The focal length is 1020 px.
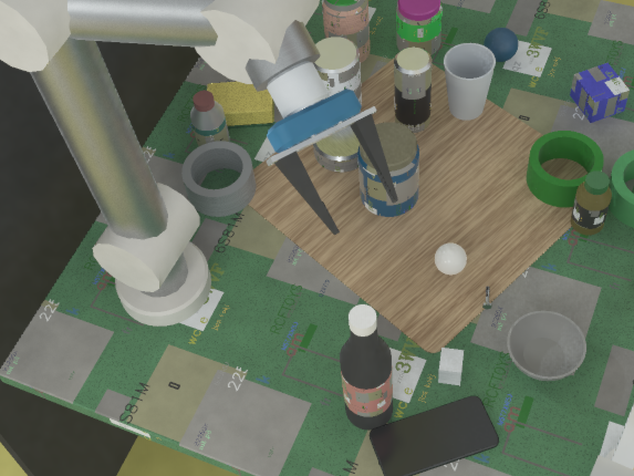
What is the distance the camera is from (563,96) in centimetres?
155.6

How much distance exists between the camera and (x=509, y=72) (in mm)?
1592

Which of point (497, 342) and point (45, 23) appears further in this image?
point (497, 342)

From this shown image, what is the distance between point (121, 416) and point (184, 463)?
794mm

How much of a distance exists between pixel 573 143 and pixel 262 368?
1.781 ft

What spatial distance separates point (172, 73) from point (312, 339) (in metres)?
0.65

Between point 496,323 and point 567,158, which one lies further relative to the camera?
point 567,158

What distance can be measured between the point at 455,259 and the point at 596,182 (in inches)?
8.20

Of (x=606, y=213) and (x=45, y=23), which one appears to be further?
(x=606, y=213)

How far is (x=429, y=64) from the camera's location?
1432mm

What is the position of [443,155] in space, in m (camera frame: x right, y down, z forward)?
(0.185, -0.121, 1.507)

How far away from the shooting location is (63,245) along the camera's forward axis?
160.1 centimetres

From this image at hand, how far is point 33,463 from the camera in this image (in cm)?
171.4

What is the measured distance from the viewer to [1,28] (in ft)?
3.15

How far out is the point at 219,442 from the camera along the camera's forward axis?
4.192ft

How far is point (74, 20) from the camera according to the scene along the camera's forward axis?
97.6 cm

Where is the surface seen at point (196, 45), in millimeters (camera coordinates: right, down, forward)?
(-123, -195, 1033)

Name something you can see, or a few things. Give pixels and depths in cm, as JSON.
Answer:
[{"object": "jar", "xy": [418, 19], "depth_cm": 154.8}, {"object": "bottle", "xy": [366, 371], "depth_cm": 115.1}, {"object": "ball", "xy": [501, 43], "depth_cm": 156.5}]
